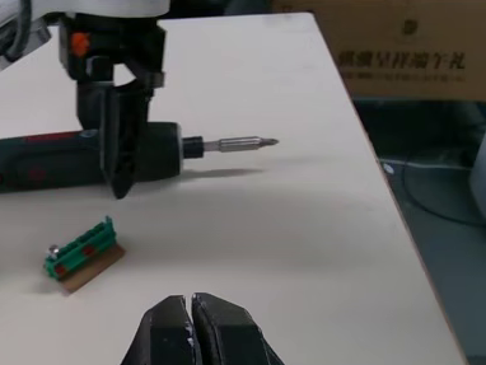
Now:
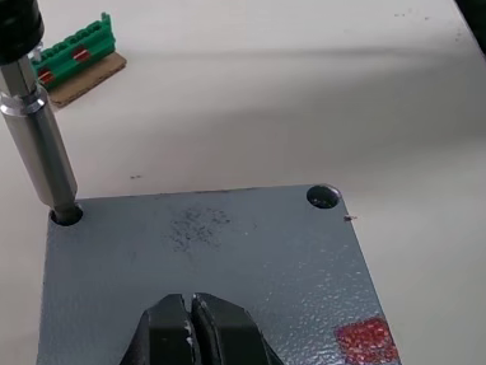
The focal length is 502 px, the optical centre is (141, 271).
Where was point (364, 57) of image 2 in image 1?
[317, 246]
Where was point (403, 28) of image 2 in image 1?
[350, 218]
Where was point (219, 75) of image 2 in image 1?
[199, 263]
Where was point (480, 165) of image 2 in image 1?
[408, 346]
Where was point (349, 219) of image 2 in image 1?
out of view
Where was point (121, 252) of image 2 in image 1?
out of view
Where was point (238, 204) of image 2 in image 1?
out of view
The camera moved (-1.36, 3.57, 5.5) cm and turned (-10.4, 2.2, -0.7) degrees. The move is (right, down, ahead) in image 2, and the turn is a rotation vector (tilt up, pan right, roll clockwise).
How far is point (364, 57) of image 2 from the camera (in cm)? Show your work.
Same point in image 1: (317, 246)
Lens distortion: small
Without the rotation = (317, 246) rotated by (10.4, -2.2, 0.7) degrees = (301, 156)
Parallax in y = 156 - 57 = 99 px
Pixels from centre = 156 - 271 = -115 px
Depth = (focal length * move down - pixels from centre * move ahead) / parallax = (502 * 3.57 - (-115) * 5.5) / 99 = (1792.14 - (-632.5)) / 99 = 2424.64 / 99 = 24.5 cm
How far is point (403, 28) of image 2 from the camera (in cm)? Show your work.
Same point in image 1: (350, 218)
Lens distortion: too large to triangulate
Depth ≈ 24.9 cm
